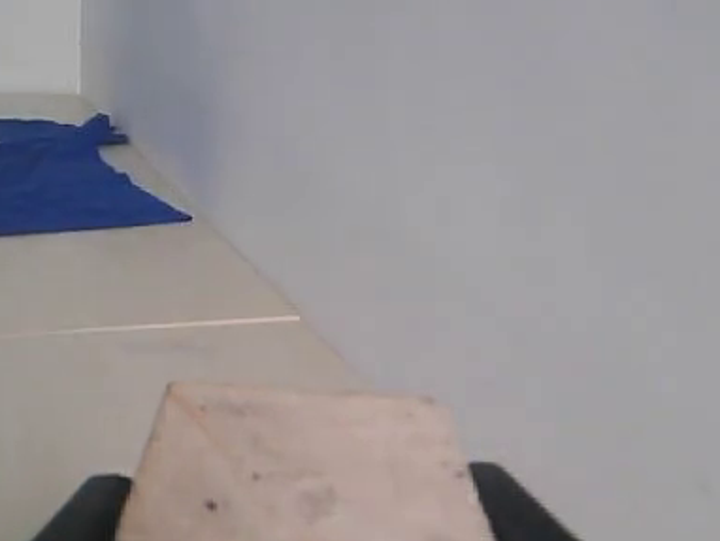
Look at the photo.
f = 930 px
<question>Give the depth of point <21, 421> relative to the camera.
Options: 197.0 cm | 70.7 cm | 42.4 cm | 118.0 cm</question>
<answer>70.7 cm</answer>
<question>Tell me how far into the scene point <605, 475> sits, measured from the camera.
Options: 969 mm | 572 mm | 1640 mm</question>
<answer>572 mm</answer>
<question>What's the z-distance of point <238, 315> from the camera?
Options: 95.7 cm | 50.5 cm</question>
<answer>95.7 cm</answer>
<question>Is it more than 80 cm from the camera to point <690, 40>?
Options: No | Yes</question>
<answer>No</answer>
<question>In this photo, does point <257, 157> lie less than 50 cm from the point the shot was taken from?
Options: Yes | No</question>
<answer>No</answer>
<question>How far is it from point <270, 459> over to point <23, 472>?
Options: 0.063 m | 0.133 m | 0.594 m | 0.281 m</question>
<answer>0.594 m</answer>
